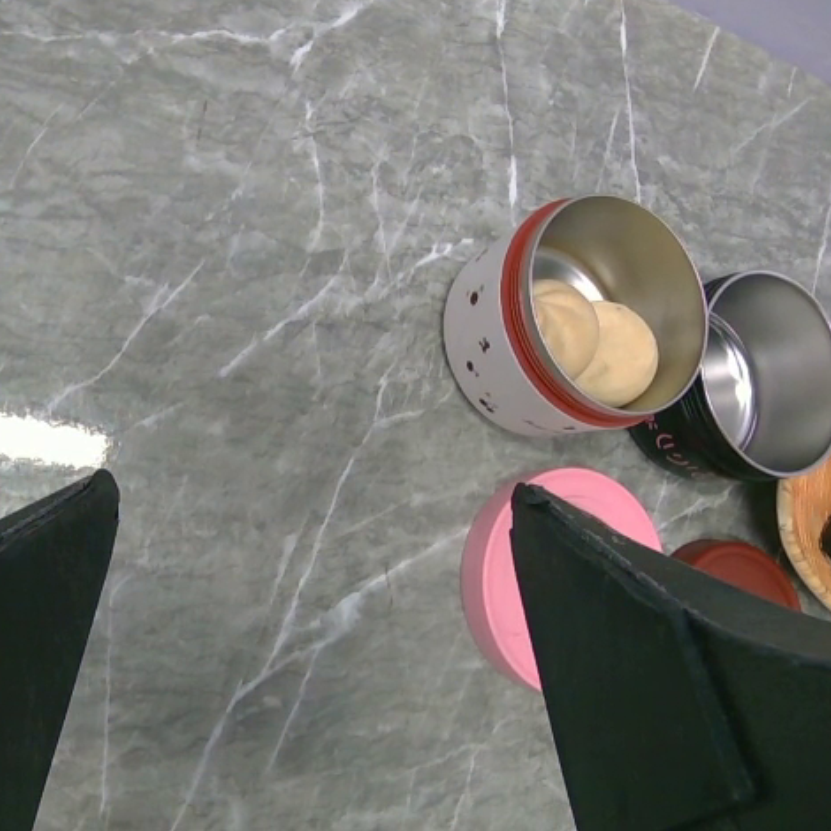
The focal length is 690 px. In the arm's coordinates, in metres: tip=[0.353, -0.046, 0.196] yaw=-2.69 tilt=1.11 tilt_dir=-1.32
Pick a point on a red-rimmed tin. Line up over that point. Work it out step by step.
Red-rimmed tin: pixel (642, 267)
Spot straight below the gripper: (175, 521)
Gap right in the image ≈ 0.226 m
Gap up in the image ≈ 0.135 m
Image right, in the arm's axes = (cos(yaw), sin(yaw)) = (cos(-2.69), sin(-2.69)) = (-0.900, -0.436)
Image up, in the arm's axes = (-sin(yaw), cos(yaw)) = (0.436, -0.900)
Move = gap right × image right + gap up × image up = 0.226 × (-0.900, -0.436) + 0.135 × (0.436, -0.900) = (-0.145, -0.220) m
New position = tip + move = (0.353, -0.046) + (-0.145, -0.220) = (0.208, -0.266) m
Length of the move = √((-0.145)² + (-0.220)²) = 0.263 m
Already lined up (within 0.02 m)? 0.263 ≥ 0.02, so no
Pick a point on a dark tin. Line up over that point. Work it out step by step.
Dark tin: pixel (757, 373)
Spot straight below the gripper: (175, 521)
Gap right in the image ≈ 0.360 m
Gap up in the image ≈ 0.101 m
Image right, in the arm's axes = (cos(yaw), sin(yaw)) = (cos(-2.69), sin(-2.69)) = (-0.900, -0.436)
Image up, in the arm's axes = (-sin(yaw), cos(yaw)) = (0.436, -0.900)
Move = gap right × image right + gap up × image up = 0.360 × (-0.900, -0.436) + 0.101 × (0.436, -0.900) = (-0.280, -0.248) m
New position = tip + move = (0.353, -0.046) + (-0.280, -0.248) = (0.073, -0.294) m
Length of the move = √((-0.280)² + (-0.248)²) = 0.374 m
Already lined up (within 0.02 m)? 0.374 ≥ 0.02, so no
